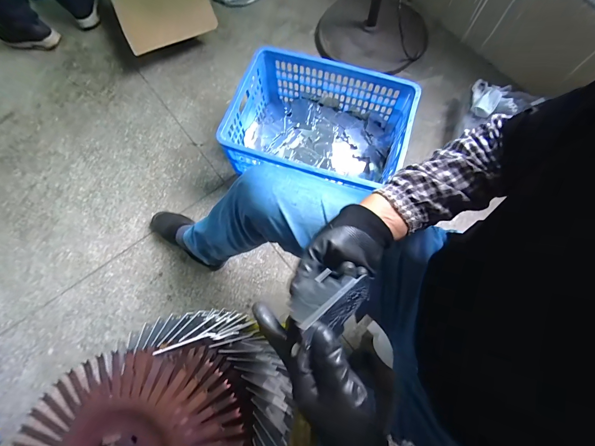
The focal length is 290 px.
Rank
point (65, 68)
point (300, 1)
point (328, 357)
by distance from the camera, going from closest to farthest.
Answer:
1. point (328, 357)
2. point (65, 68)
3. point (300, 1)

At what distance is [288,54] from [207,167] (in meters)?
0.44

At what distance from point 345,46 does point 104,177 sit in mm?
967

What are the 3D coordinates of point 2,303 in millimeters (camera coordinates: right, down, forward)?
(-853, 232, 849)

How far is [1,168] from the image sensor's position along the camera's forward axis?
94.2cm

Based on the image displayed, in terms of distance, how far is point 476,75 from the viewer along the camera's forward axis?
1016 mm

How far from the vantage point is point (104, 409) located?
32.7 cm

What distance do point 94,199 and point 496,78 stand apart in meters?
1.41

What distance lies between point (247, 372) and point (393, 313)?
0.856ft

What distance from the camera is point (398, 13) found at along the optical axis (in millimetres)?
936

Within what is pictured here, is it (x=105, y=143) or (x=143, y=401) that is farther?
(x=105, y=143)

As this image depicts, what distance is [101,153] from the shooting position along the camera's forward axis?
98.5 centimetres

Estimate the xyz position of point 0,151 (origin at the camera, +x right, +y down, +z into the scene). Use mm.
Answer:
(-979, -236, 963)

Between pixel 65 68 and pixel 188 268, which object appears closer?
pixel 188 268

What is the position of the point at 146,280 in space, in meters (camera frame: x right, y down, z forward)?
(-0.465, 0.176, 0.901)

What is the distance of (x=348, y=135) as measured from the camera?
92.2 centimetres

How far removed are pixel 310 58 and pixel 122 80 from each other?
0.71 metres

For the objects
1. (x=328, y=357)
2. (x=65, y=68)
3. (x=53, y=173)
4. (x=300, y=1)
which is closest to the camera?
(x=328, y=357)

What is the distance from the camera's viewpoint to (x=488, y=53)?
978 millimetres

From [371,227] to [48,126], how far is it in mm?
1173

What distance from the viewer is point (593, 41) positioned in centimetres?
75.2

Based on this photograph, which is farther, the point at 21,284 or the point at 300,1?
the point at 300,1

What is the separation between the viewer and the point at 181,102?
1045 millimetres
